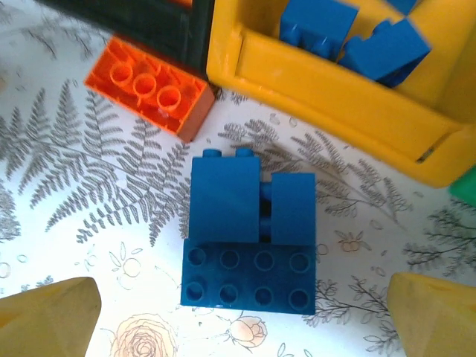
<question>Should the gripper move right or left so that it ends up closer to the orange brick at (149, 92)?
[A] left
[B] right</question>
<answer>A</answer>
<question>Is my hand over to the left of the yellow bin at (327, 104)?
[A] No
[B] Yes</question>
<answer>B</answer>
